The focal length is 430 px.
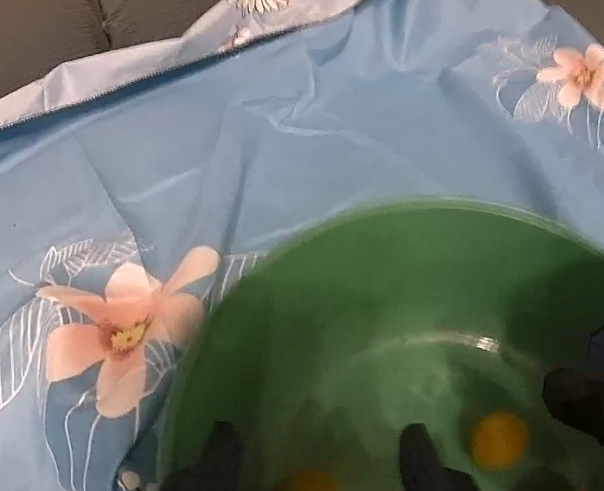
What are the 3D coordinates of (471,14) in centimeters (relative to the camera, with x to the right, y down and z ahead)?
(22.2, -33.1, 49.6)

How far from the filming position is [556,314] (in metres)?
0.178

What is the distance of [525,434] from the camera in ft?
0.521

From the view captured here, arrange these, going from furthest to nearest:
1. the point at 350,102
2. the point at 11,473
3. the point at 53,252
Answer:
the point at 350,102, the point at 53,252, the point at 11,473

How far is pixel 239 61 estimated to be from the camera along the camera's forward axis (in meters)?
0.442

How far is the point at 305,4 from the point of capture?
43.4 centimetres

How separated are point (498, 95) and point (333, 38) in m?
0.202

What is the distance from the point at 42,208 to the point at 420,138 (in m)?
0.326

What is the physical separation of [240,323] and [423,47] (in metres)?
0.490

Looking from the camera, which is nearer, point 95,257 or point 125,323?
point 125,323

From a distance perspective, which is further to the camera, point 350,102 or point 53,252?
point 350,102

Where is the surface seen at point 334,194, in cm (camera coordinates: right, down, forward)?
(2.2, -3.6, 29.9)

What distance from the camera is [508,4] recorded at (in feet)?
1.579

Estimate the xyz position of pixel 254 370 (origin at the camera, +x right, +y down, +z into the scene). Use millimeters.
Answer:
(-17, 45, 149)

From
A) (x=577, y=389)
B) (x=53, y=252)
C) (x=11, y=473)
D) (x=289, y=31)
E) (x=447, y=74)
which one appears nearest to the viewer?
(x=577, y=389)

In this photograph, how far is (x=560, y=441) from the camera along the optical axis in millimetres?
162

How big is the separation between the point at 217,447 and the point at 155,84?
42.2 centimetres

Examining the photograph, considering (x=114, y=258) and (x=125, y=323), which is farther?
(x=114, y=258)

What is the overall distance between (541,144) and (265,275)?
387mm

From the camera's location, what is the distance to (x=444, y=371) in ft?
0.623

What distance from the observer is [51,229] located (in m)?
0.275

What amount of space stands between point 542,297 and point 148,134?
32.9 centimetres

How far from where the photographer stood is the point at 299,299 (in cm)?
16.2
